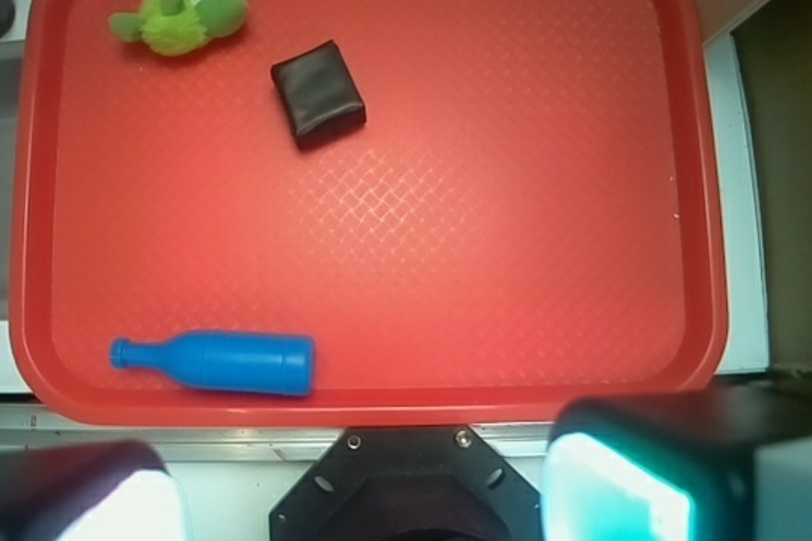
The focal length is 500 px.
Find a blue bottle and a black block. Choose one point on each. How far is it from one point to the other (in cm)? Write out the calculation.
Blue bottle: pixel (222, 362), depth ≈ 27.4 cm
Black block: pixel (318, 91), depth ≈ 29.0 cm
Difference across the image ≈ 16.6 cm
Depth difference = 29.0 - 27.4 = 1.6 cm
Distance = √(difference across the image² + depth difference²) = √(16.6² + 1.6²) = 16.7 cm
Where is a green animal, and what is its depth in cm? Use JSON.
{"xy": [184, 15], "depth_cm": 28.9}
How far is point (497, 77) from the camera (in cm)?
31.4
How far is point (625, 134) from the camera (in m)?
0.314
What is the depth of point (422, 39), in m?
0.314
